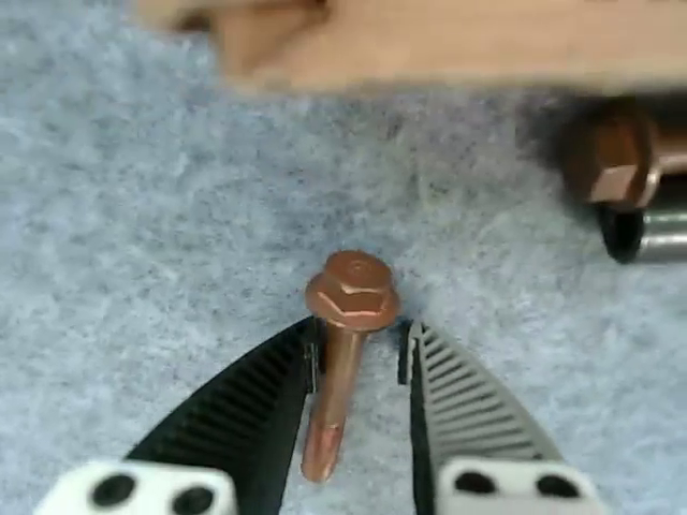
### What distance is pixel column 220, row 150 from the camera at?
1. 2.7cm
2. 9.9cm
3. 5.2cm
2

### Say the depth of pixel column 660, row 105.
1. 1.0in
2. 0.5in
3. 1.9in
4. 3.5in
4

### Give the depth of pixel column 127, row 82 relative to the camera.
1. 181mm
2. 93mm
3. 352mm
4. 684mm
2

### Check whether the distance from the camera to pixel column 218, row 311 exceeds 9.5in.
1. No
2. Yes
1

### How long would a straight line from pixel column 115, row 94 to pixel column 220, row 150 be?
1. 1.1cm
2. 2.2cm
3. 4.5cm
2

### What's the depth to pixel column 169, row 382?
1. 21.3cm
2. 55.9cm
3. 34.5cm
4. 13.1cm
4

